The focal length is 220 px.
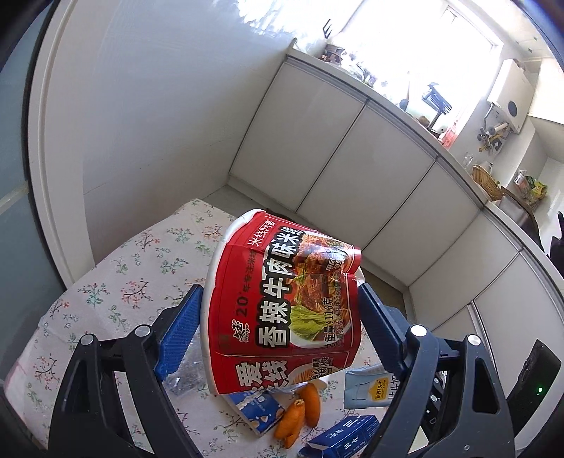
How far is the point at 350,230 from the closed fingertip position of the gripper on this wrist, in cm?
98.5

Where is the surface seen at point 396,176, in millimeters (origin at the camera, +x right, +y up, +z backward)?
(510, 242, -858)

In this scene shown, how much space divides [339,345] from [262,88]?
95.3cm

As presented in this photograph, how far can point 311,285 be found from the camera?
0.355 feet

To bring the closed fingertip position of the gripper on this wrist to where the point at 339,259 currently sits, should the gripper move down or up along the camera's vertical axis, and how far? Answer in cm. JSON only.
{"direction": "up", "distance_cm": 1.9}

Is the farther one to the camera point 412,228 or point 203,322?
point 412,228

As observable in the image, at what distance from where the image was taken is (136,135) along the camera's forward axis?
0.364 metres

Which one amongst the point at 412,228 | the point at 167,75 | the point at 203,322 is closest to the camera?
the point at 203,322

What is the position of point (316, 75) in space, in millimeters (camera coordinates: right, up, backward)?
(145, 654, -740)

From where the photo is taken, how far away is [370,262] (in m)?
1.123

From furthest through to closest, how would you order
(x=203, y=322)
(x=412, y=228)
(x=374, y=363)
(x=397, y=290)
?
1. (x=397, y=290)
2. (x=412, y=228)
3. (x=374, y=363)
4. (x=203, y=322)

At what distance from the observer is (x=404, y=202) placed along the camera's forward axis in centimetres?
90.3

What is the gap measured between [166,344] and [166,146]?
0.573 metres

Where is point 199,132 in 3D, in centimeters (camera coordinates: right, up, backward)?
(-26.0, 30.8, -60.2)

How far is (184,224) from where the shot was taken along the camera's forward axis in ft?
1.446

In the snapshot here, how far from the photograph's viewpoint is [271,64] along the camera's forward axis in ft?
2.252

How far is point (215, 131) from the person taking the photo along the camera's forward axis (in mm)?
693

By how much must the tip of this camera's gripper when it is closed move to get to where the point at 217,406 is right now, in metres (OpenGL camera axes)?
(-0.089, -0.209, -0.088)

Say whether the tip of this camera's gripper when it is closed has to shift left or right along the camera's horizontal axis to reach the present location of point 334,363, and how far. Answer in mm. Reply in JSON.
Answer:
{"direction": "right", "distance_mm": 29}

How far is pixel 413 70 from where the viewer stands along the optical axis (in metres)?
1.006

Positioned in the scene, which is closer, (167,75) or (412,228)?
(167,75)

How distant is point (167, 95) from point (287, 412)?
64.3 centimetres

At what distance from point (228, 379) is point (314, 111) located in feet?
3.126

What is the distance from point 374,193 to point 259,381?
972 millimetres

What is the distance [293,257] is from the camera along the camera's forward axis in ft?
0.369

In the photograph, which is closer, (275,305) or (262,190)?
(275,305)

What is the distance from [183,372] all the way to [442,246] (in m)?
1.225
